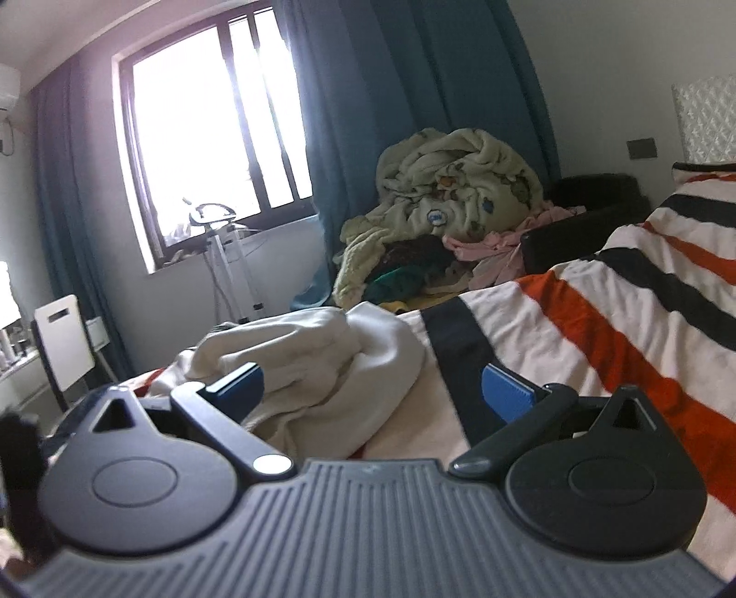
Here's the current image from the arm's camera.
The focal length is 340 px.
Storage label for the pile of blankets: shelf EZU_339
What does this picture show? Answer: A gripper is in front of a bed with striped bedding in a bedroom, with a heap of fabric, a window and curtains in the background.
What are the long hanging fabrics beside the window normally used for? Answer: They are used to block light and give privacy.
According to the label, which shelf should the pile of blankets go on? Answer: The pile of blankets should go on shelf EZU_339.
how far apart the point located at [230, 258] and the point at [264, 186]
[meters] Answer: around 0.45 metres
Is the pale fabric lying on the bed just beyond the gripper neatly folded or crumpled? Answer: Crumpled
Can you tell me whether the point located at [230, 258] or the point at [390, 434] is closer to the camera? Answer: the point at [390, 434]
